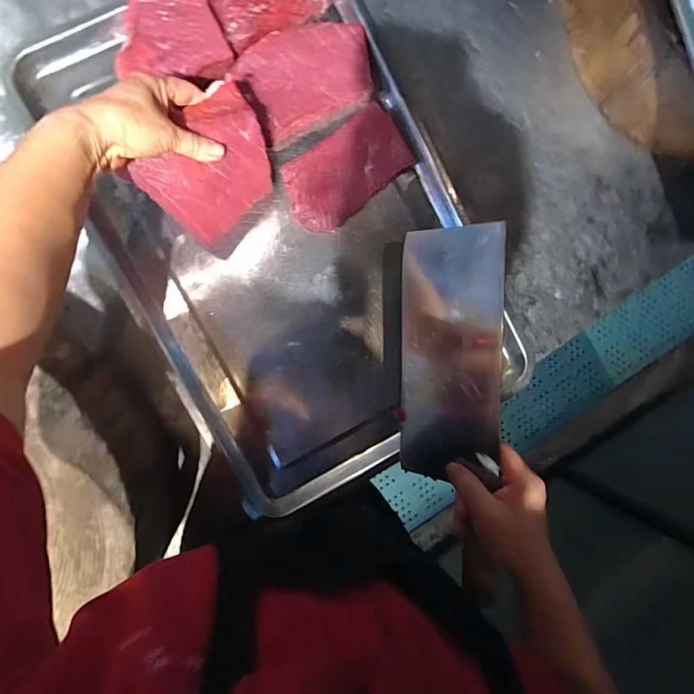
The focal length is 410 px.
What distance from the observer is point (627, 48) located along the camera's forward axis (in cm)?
44.4

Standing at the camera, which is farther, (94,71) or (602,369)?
(602,369)

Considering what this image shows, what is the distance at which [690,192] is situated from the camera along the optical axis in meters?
0.524

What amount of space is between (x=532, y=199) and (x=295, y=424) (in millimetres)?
413

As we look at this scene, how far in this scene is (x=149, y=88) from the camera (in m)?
0.337

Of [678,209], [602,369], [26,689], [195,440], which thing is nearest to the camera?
[26,689]

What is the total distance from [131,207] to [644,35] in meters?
0.581

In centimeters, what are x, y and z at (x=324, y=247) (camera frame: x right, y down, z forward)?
(-2.7, -11.9, 48.3)

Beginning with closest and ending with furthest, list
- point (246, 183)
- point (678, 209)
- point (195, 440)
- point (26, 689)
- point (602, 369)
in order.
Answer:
point (26, 689)
point (246, 183)
point (195, 440)
point (678, 209)
point (602, 369)

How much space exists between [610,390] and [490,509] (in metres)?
1.270

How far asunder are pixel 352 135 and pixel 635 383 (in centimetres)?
135.9

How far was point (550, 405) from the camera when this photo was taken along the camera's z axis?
1.359m

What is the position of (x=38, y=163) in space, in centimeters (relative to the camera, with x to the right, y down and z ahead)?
(-20.8, -12.4, 27.4)

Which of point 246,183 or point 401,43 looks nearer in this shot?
point 246,183

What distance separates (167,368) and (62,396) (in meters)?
0.109

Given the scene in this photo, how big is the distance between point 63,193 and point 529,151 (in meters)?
0.505

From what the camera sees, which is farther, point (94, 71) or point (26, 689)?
point (94, 71)

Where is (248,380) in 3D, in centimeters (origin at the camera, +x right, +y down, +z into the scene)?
(-11.8, 4.0, 48.4)

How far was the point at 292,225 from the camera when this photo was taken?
18.69 inches

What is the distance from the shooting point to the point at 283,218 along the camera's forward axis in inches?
18.60

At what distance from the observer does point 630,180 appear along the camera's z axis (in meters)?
0.532

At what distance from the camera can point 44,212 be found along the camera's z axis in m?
0.273

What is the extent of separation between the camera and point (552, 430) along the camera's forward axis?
1.351 m
